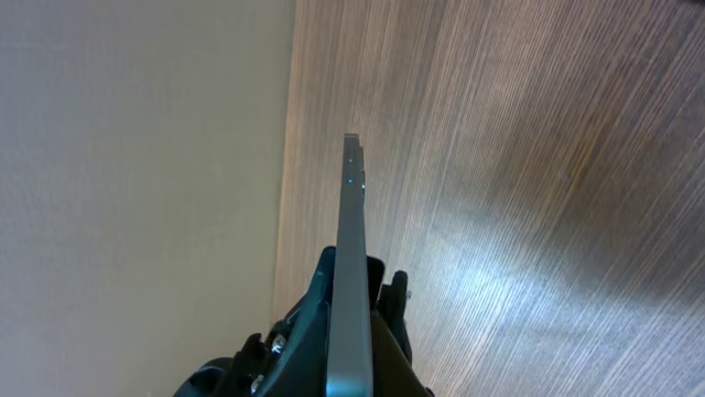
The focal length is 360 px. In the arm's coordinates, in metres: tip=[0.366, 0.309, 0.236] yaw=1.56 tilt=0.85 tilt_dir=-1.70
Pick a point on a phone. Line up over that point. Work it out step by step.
Phone: pixel (351, 243)
Going straight down, the gripper lands at: (612, 172)
Error right in the image ≈ -0.007 m
Error up in the image ≈ 0.020 m (measured parallel to the ground, though from here the point appears below the landing spot)
Image right, in the arm's axes = (cos(yaw), sin(yaw)) = (cos(1.56), sin(1.56)) = (0.011, 1.000)
Image up, in the arm's axes = (-sin(yaw), cos(yaw)) = (-1.000, 0.011)
Move = error right * image right + error up * image up = -0.007 * (0.011, 1.000) + 0.020 * (-1.000, 0.011) = (-0.020, -0.007) m
New position = tip + move = (0.366, 0.309) + (-0.020, -0.007) = (0.346, 0.302) m
Distance to move = sqrt((-0.020)^2 + (-0.007)^2) = 0.021 m
Already lined up (within 0.02 m)? 0.021 >= 0.02, so no
